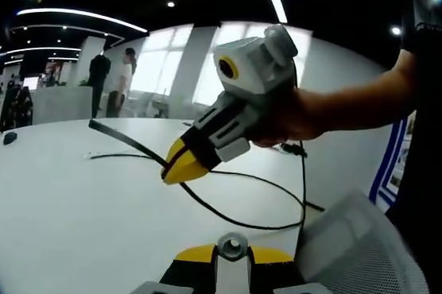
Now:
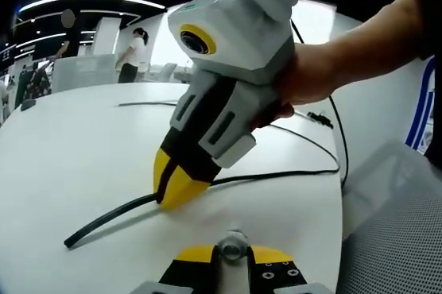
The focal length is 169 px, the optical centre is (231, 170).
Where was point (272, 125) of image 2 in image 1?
[237, 172]
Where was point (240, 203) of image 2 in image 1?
hidden
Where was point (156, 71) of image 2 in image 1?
[134, 99]
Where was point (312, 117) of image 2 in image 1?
[284, 148]
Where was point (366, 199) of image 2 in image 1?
[320, 254]
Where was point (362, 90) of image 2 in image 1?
hidden
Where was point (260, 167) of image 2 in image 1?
[212, 235]
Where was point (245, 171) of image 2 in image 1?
[197, 243]
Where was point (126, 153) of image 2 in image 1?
[97, 227]
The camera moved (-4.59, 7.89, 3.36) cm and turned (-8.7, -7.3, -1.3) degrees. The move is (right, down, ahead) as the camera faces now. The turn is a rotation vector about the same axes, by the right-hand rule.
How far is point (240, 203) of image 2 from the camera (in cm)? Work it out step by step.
Same point in image 1: hidden, so can't triangulate
Estimated depth ≈ 18.5 cm
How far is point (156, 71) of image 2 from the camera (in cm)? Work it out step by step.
Same point in image 1: (134, 99)
Lens distortion: too large to triangulate
Estimated depth ≈ 277.2 cm
